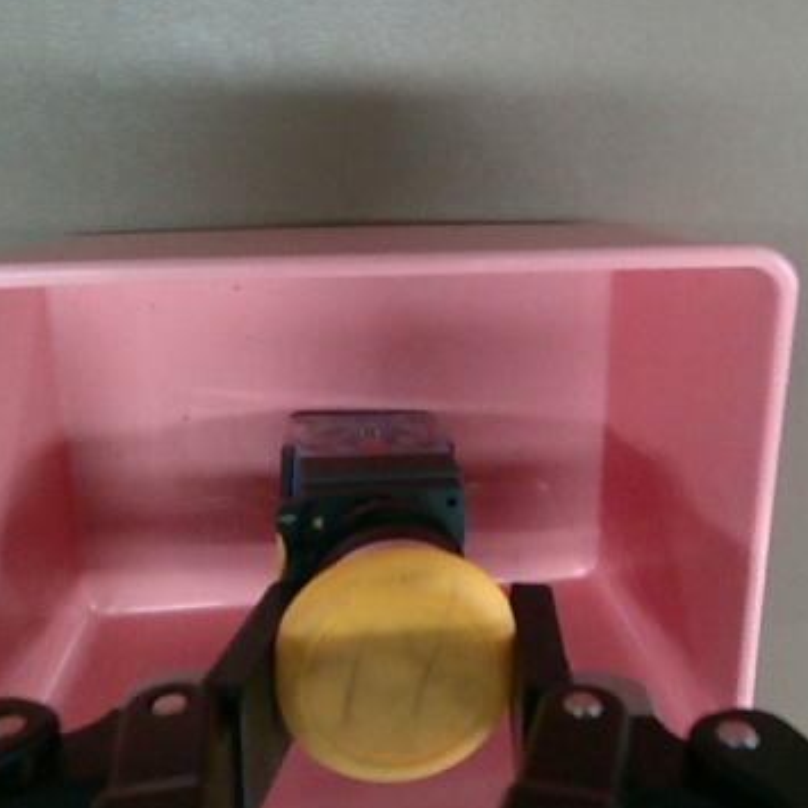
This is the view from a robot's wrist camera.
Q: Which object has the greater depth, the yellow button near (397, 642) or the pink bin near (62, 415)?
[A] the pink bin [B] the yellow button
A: [A]
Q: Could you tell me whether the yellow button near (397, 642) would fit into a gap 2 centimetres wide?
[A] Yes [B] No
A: [B]
